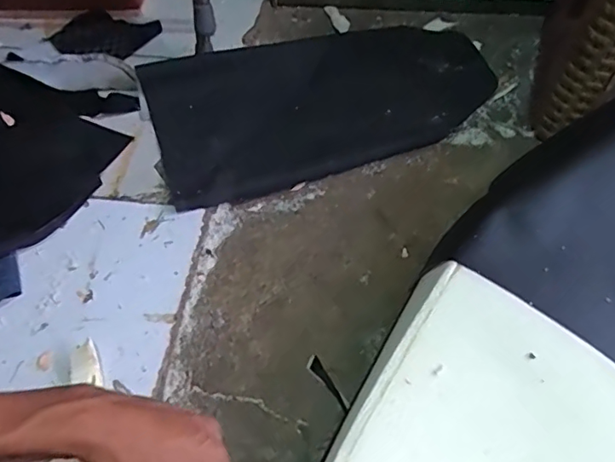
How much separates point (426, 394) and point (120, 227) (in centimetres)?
43.8

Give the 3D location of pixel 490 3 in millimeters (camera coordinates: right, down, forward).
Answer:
(309, -384, 887)

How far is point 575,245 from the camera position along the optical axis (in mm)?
533

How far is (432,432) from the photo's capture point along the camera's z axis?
45.9 cm

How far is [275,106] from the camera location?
0.775m

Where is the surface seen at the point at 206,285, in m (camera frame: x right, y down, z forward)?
(-0.127, 0.068, 0.662)

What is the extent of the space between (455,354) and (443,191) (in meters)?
0.282

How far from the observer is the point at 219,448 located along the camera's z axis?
0.393 metres

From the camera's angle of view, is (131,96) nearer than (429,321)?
No

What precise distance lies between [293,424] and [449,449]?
0.577ft

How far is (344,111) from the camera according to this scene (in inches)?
30.93

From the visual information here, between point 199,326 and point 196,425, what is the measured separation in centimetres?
24.5

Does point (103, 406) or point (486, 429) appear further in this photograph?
point (486, 429)

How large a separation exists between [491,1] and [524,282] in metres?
0.588

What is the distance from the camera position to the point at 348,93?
2.644 feet

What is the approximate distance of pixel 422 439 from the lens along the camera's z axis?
1.499 feet

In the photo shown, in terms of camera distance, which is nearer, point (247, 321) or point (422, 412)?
point (422, 412)

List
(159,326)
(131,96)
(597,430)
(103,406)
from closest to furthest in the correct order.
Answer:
(103,406)
(597,430)
(159,326)
(131,96)

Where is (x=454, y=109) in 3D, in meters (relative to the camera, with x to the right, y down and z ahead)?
(0.224, -0.185, 0.798)

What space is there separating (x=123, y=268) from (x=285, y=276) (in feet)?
0.666

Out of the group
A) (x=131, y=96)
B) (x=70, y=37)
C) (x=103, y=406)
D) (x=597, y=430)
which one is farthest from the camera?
(x=70, y=37)

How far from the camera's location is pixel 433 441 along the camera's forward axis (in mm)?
456

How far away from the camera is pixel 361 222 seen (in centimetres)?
69.5
